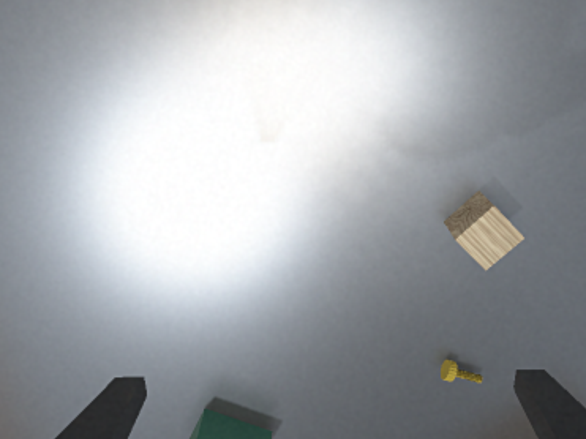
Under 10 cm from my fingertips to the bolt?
No.

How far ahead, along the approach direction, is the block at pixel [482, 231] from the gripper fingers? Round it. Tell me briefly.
That'd be 11 cm.

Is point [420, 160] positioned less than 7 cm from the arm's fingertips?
No.

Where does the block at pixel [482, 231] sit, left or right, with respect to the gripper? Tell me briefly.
That's right.

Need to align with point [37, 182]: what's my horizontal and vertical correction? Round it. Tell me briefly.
Move 14 cm left and 2 cm up.

